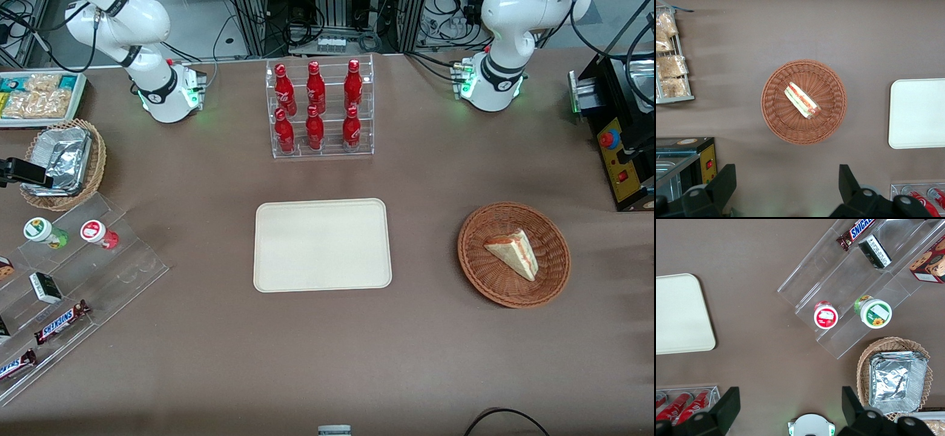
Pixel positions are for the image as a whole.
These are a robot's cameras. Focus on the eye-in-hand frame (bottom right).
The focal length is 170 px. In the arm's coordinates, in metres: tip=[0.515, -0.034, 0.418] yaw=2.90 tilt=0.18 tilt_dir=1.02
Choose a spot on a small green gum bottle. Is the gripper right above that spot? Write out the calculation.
Small green gum bottle: at (873, 311)
Spot straight below the gripper: (807, 304)
Offset right in the image ≈ 0.132 m
Offset up in the image ≈ 0.026 m (measured parallel to the ground, though from here the point appears below the landing spot)
Image right, in the arm's axes = (cos(yaw), sin(yaw)) = (cos(2.90), sin(2.90)) = (-0.971, 0.239)
Image up, in the arm's axes = (-sin(yaw), cos(yaw)) = (-0.239, -0.971)
Move = offset right × image right + offset up × image up = 0.132 × (-0.971, 0.239) + 0.026 × (-0.239, -0.971) = (-0.134, 0.006) m
New position = tip + move = (0.515, -0.034) + (-0.134, 0.006) = (0.381, -0.028) m
Length of the move = √((-0.134)² + 0.006²) = 0.134 m
Lined up (within 0.02 m)? 0.134 ≥ 0.02, so no
